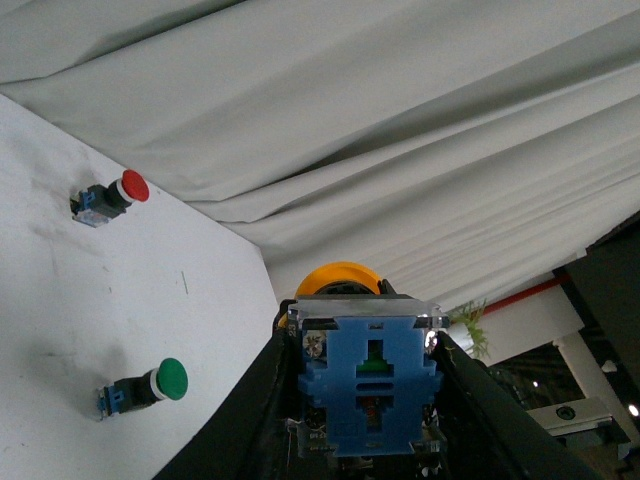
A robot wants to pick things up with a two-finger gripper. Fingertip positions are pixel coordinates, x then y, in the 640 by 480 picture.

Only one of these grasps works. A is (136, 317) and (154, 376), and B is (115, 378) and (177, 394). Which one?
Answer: B

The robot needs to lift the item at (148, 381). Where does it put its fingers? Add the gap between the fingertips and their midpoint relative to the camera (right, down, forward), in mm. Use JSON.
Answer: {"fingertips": [[139, 357], [158, 420]], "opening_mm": 60, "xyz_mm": [-159, 132, 366]}

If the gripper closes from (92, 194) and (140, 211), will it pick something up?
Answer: Yes

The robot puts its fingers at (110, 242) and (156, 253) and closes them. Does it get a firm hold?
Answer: No

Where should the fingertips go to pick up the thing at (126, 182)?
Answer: [[113, 172], [121, 221]]

